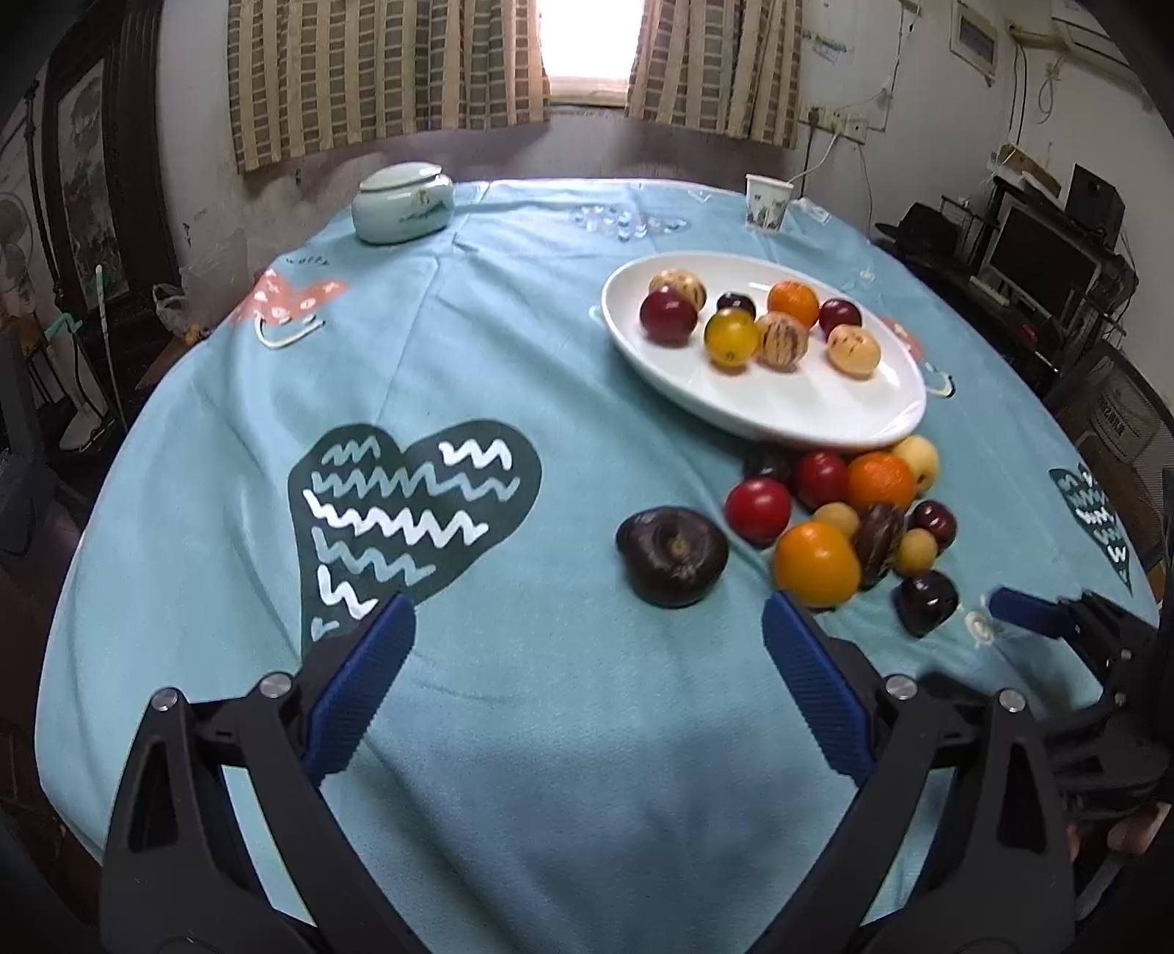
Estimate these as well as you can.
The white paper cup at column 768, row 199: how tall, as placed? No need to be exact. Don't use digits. eighty-three millimetres
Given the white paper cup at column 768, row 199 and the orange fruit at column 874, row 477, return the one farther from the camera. the white paper cup
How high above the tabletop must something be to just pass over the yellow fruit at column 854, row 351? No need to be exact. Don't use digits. thirty-six millimetres
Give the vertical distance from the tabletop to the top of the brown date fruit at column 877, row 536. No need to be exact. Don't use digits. thirty-four millimetres
